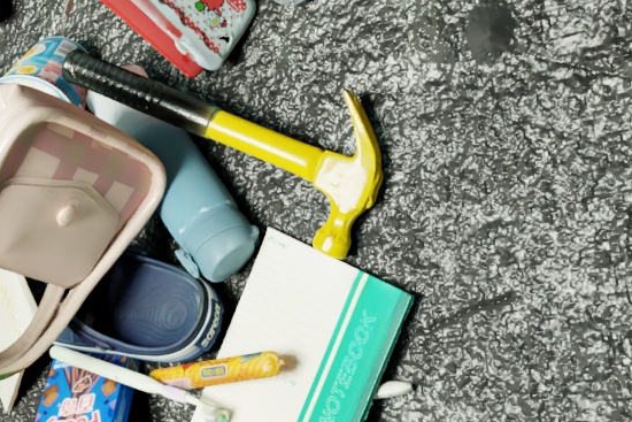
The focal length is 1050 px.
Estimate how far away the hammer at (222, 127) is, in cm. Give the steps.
Opposite edges: (70, 52), (351, 240)
True size across the line of sight ~ 28.5 cm
Size in the image = sqrt((351 - 70)**2 + (240 - 52)**2) = 338 px
Depth = focal length * true size / size in the image = 1050 * 28.5 / 338 = 88.5 cm
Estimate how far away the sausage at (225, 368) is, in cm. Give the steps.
Opposite edges: (158, 380), (283, 360)
True size across the line of sight ~ 10.7 cm
Size in the image = sqrt((283 - 158)**2 + (380 - 360)**2) = 127 px
Depth = focal length * true size / size in the image = 1050 * 10.7 / 127 = 88.5 cm
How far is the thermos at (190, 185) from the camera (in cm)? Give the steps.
Opposite edges: (91, 88), (230, 277)
True size across the line of sight ~ 20.9 cm
Size in the image = sqrt((230 - 91)**2 + (277 - 88)**2) = 235 px
Depth = focal length * true size / size in the image = 1050 * 20.9 / 235 = 93.4 cm
